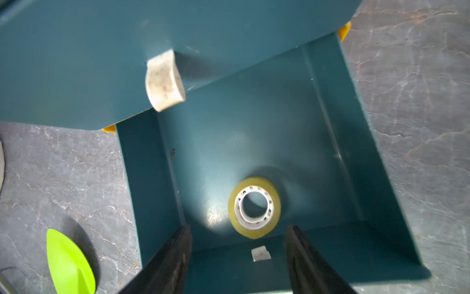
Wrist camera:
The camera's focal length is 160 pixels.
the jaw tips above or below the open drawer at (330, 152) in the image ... below
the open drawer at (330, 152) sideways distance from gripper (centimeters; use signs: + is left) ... -8.8
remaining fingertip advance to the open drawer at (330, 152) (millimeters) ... 73
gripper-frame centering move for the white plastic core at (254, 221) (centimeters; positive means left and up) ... [-1.7, -4.7]
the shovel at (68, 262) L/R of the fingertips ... left
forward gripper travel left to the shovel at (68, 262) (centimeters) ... 6.8
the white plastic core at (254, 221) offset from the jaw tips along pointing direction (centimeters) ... 5.0
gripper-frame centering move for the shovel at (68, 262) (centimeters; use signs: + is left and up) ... [22.9, -14.8]
